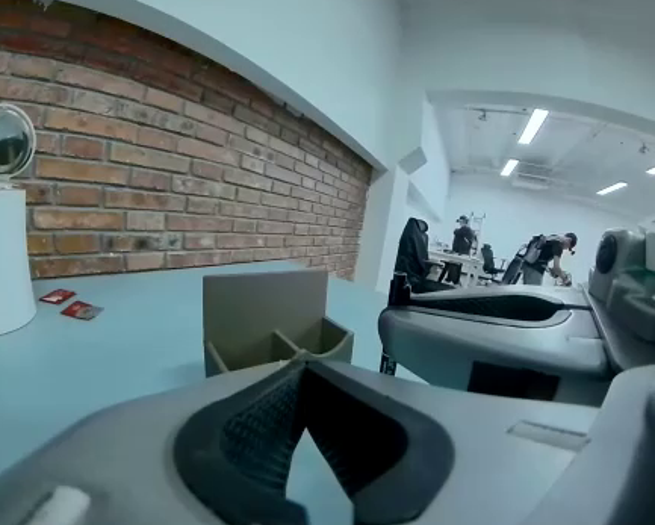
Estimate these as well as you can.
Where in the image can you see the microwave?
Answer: This photo doesn't show any microwave.
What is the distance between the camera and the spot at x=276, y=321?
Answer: 237 mm.
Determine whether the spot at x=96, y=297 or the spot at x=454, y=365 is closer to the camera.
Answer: The spot at x=454, y=365.
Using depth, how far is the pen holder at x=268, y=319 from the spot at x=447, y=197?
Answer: 5235 mm.
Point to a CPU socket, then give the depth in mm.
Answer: The camera can't see the CPU socket from here.
